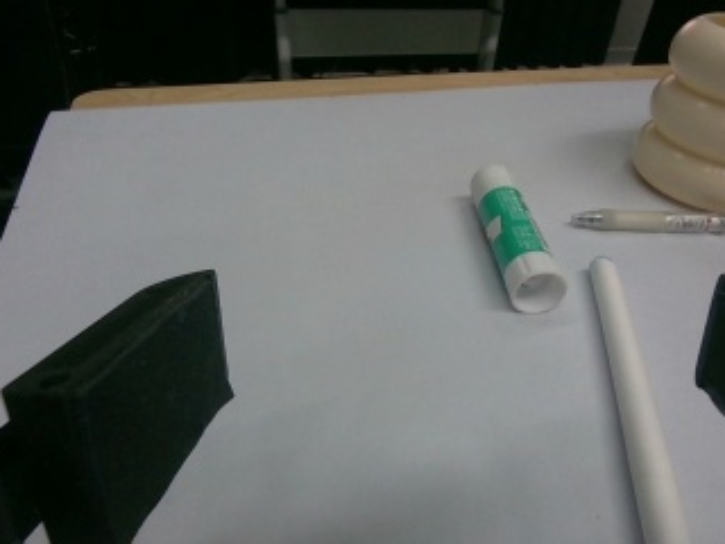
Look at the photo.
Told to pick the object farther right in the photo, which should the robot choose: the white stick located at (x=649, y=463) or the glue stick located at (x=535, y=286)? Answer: The white stick.
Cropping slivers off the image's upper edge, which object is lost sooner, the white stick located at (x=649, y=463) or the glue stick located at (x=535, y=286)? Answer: The glue stick.
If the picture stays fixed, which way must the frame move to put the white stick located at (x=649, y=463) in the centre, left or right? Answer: Right.
